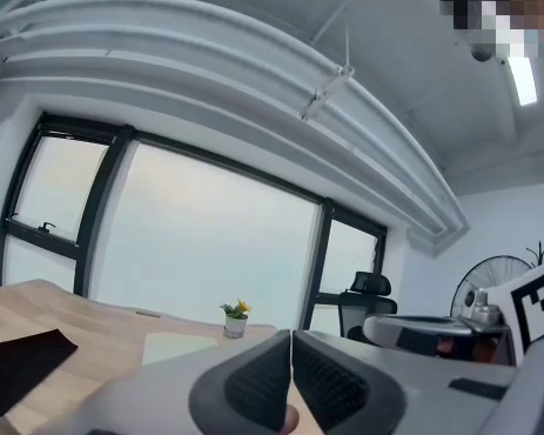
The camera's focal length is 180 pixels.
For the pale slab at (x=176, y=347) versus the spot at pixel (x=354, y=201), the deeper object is the spot at pixel (x=354, y=201).
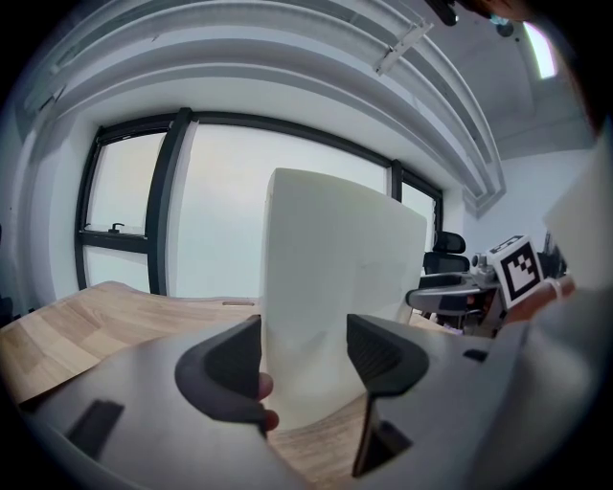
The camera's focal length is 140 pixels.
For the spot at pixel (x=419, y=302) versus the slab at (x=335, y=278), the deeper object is the spot at pixel (x=419, y=302).
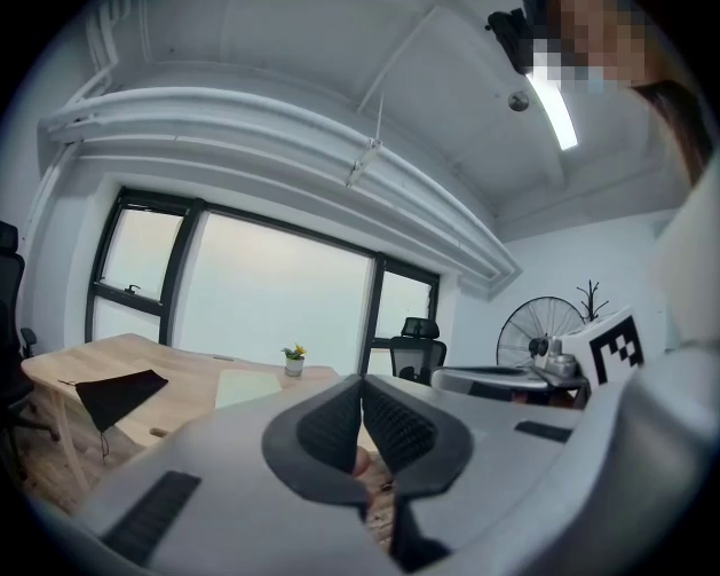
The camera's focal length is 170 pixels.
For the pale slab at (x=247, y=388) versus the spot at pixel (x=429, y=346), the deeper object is the spot at pixel (x=429, y=346).
